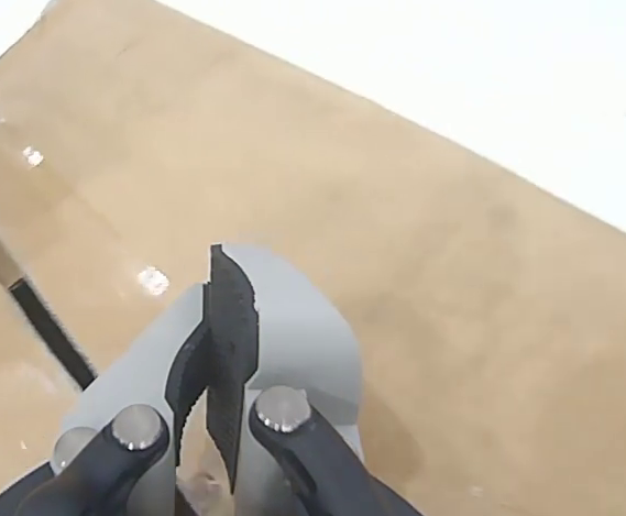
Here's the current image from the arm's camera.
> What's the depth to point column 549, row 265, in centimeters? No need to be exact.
13
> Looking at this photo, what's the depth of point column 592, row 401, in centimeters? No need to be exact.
12
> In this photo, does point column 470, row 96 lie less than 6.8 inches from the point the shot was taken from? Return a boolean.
false
